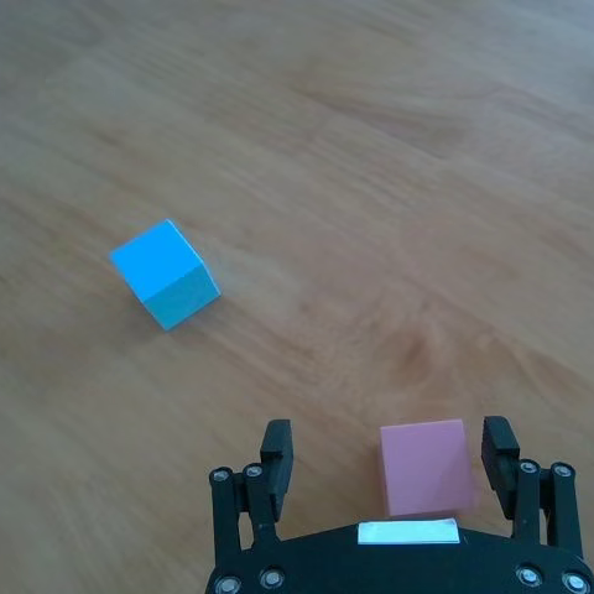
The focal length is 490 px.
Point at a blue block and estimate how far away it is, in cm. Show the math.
Location: (160, 266)
Edges: (140, 235), (192, 313)
Size in the image = sqrt((192 - 140)^2 + (313 - 235)^2) = 94 px
Actual size: about 4.1 cm
Distance = focal length * actual size / size in the image = 490 * 4.1 / 94 = 21.4 cm
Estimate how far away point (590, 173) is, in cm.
26.5
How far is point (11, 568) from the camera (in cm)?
18.0
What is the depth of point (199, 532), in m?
0.19
